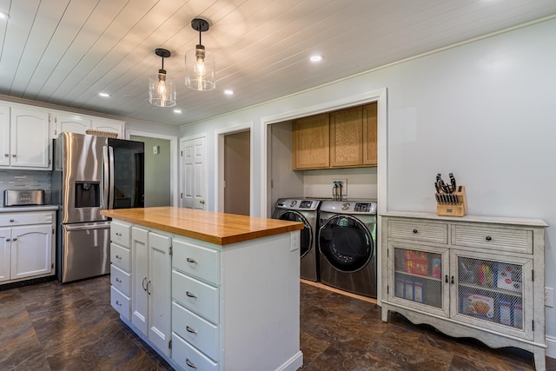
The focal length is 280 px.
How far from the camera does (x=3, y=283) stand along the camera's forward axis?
3104 mm

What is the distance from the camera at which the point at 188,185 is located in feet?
16.6

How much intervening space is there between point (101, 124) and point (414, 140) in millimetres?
4095

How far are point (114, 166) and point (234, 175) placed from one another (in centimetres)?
182

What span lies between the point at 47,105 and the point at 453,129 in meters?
4.88

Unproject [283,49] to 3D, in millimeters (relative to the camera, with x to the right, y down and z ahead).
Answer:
(46, -1123, 2279)

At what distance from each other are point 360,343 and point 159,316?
1457 mm

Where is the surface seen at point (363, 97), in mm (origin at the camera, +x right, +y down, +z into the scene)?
(859, -880, 2777)

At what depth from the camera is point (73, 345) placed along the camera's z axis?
204 centimetres

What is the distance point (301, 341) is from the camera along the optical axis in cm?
209

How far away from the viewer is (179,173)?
206 inches

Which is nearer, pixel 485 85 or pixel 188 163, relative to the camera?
pixel 485 85

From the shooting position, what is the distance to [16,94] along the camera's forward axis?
11.2 ft

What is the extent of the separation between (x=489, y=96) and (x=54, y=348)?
3738 millimetres

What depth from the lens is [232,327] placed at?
140cm

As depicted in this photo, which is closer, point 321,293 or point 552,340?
point 552,340

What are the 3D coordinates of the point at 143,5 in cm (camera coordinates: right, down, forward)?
(-82, -110, 170)

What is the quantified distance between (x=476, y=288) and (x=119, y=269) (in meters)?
2.75

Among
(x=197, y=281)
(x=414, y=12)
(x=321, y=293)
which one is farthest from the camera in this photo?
(x=321, y=293)

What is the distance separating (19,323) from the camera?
235cm

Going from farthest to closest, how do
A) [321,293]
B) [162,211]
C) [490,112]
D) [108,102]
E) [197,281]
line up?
[108,102] > [321,293] > [162,211] > [490,112] > [197,281]

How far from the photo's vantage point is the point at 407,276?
2.29 metres

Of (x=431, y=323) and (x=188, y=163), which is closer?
(x=431, y=323)
